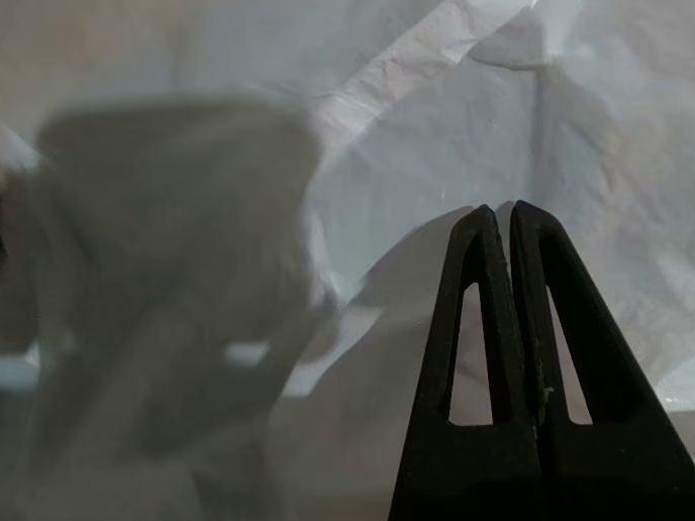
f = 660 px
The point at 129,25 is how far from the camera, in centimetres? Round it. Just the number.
41
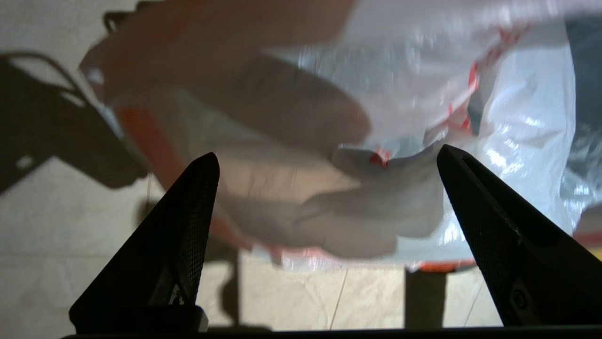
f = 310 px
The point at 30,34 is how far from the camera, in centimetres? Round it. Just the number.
30
